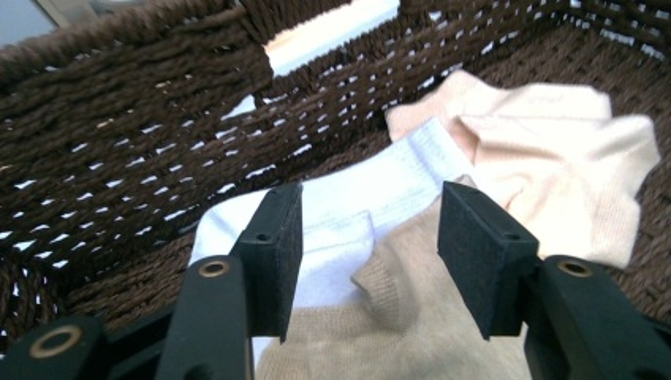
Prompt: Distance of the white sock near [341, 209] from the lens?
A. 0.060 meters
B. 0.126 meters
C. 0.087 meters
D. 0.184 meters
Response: D

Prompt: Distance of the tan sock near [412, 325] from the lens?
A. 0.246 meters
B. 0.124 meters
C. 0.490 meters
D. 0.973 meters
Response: B

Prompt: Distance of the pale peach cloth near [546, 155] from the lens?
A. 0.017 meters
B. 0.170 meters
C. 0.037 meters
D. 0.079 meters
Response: B

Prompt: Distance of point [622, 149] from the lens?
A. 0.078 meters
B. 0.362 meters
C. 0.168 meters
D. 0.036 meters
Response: C

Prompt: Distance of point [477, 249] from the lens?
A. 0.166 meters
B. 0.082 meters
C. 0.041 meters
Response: B

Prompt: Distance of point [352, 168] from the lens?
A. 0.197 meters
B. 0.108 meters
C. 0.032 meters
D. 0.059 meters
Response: A

